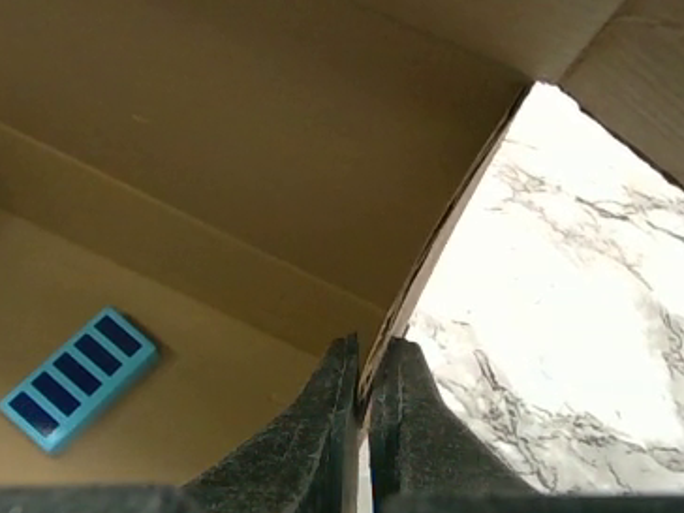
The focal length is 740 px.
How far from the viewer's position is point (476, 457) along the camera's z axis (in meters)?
0.086

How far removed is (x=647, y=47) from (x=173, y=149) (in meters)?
0.153

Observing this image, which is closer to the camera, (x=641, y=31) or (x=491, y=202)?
(x=641, y=31)

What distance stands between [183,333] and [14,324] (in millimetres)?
73

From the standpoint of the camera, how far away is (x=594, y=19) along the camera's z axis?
107 millimetres

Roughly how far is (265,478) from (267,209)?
161 mm

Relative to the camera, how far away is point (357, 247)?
0.229 metres

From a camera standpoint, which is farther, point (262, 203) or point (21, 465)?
point (21, 465)

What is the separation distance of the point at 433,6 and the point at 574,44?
0.080 ft

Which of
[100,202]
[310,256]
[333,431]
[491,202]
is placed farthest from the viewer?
[491,202]

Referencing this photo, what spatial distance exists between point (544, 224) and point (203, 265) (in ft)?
0.587

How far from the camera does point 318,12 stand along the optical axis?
0.454 feet

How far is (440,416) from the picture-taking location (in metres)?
0.100

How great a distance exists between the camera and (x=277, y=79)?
0.167 metres

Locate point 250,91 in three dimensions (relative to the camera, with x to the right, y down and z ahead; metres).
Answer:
(-0.021, -0.039, 0.176)

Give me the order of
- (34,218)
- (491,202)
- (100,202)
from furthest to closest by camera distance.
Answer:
(491,202), (34,218), (100,202)

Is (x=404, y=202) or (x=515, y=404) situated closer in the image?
(x=404, y=202)

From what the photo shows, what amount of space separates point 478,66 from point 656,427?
0.271m

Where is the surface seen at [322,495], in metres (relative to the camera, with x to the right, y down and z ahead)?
(-0.002, 0.025, 0.077)

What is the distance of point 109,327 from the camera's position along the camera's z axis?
1.060 ft

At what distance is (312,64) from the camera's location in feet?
0.511

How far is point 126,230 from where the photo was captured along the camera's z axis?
1.023 ft

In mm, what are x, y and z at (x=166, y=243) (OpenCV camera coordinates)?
(-70, -5, 306)
